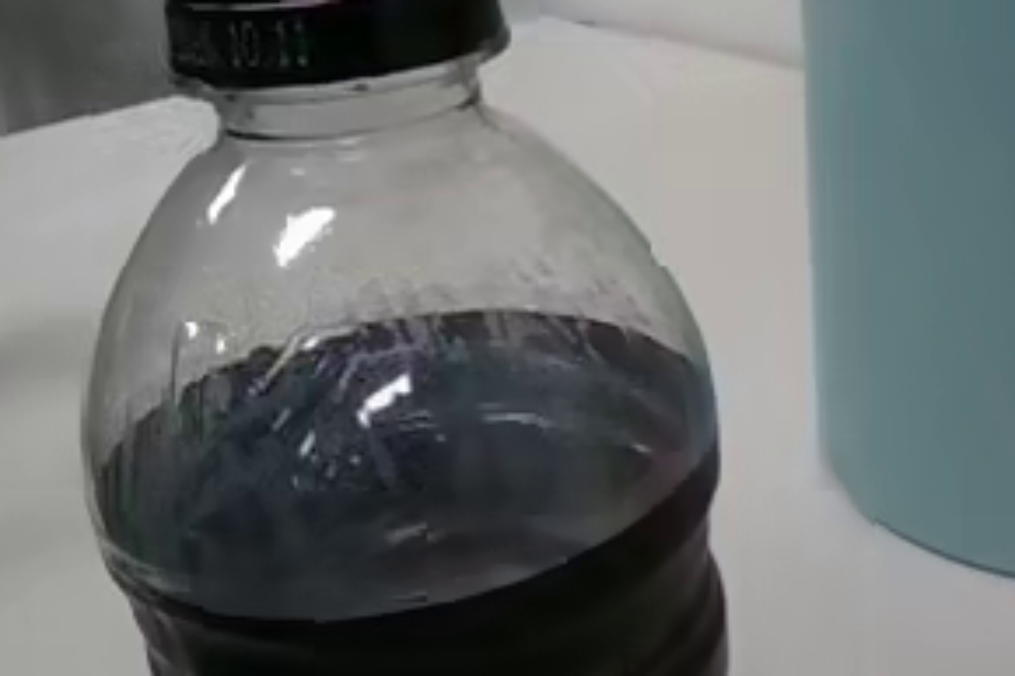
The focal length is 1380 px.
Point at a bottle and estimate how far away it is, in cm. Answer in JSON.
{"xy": [404, 495], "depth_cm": 12.6}
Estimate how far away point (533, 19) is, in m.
0.910
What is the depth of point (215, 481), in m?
0.127
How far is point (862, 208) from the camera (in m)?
0.305
